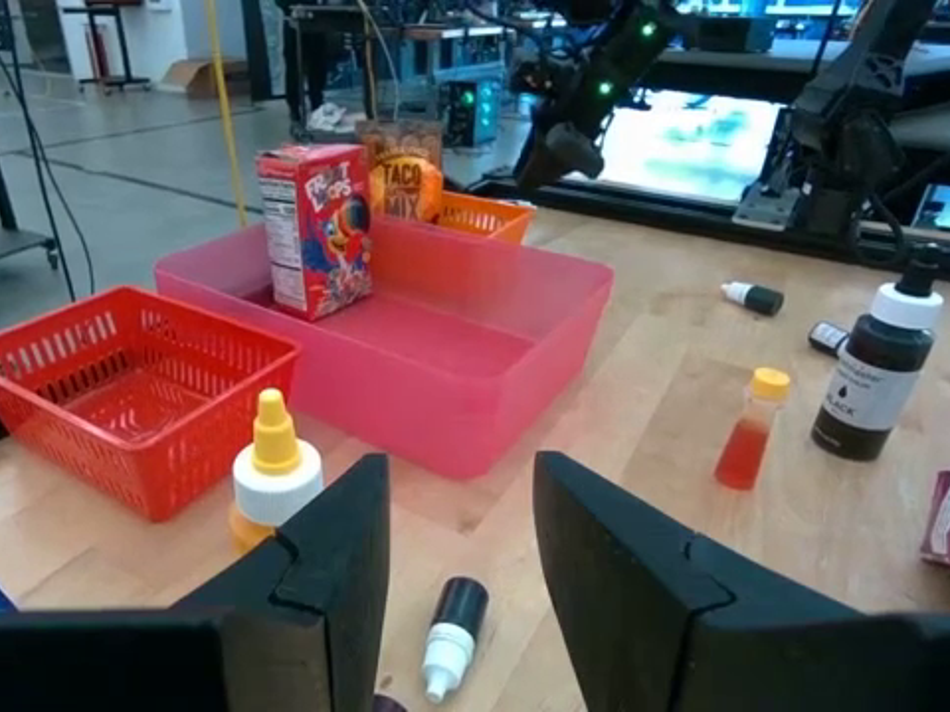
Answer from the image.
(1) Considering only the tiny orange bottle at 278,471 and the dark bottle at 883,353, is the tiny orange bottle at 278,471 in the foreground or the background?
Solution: The foreground
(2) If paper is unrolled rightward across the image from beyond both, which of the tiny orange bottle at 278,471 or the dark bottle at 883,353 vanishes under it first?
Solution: The tiny orange bottle
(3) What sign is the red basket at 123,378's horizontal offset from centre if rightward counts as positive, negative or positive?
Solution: Negative
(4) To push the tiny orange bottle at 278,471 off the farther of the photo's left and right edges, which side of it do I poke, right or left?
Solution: Left
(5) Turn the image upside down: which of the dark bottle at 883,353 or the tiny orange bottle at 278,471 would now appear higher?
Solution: The tiny orange bottle
